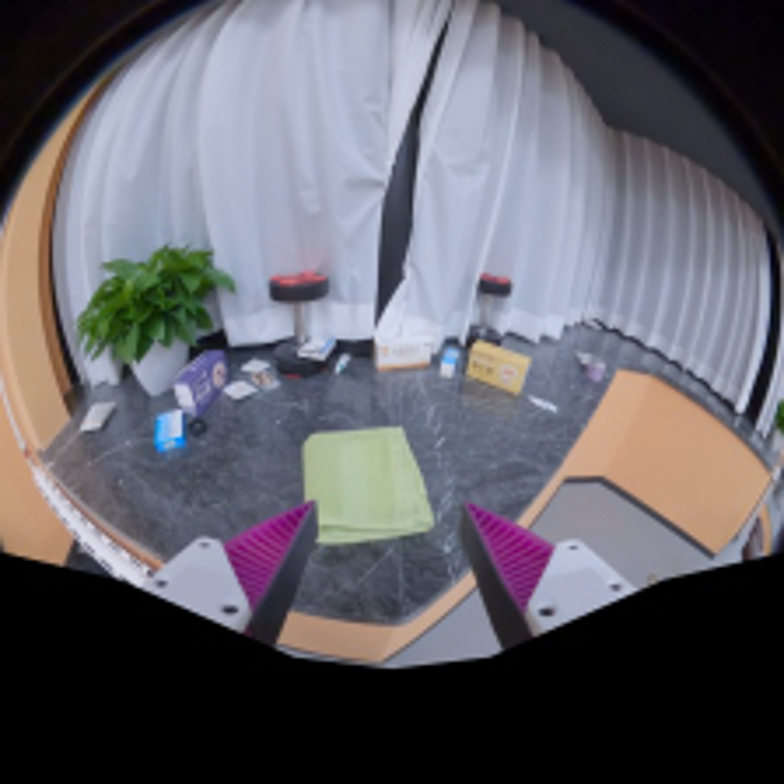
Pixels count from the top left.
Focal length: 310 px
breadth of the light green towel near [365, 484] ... 19.6 cm.
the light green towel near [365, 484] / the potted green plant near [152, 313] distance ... 60.3 cm.
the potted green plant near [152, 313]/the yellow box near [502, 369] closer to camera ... The potted green plant.
